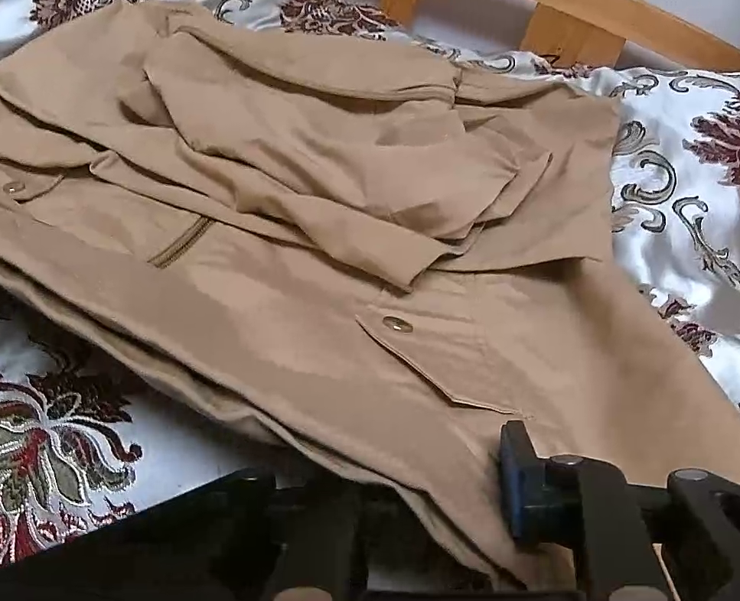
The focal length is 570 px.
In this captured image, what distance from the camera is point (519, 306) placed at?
0.306 meters

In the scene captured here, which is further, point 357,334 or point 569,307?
point 569,307

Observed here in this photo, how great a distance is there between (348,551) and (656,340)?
0.208 metres

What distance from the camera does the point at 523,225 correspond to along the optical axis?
353 mm

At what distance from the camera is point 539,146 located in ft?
1.373

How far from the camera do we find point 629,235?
0.356 metres

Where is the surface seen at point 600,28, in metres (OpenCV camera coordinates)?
(0.263, -0.329, 0.590)

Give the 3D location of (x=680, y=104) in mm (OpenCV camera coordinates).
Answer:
(287, -189, 462)

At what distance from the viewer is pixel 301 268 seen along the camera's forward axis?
30.4 centimetres

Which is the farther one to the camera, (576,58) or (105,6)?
(576,58)

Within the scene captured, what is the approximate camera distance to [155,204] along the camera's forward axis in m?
0.318

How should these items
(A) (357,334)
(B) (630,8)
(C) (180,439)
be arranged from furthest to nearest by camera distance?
(B) (630,8) → (A) (357,334) → (C) (180,439)

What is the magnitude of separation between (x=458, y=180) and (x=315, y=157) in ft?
0.280

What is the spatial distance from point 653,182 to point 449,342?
262mm

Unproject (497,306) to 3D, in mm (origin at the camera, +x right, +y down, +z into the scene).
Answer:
(68, 3, 304)

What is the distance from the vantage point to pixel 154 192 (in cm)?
32.1

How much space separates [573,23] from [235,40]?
410 mm

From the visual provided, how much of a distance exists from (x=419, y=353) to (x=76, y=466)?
138 millimetres

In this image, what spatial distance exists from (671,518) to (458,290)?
23.7 cm

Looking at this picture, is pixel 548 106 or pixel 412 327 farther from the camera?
pixel 548 106

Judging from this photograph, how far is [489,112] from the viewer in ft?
1.479

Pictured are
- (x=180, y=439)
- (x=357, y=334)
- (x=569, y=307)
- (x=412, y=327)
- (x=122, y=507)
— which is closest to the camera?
(x=122, y=507)

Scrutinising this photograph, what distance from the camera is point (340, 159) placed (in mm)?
320
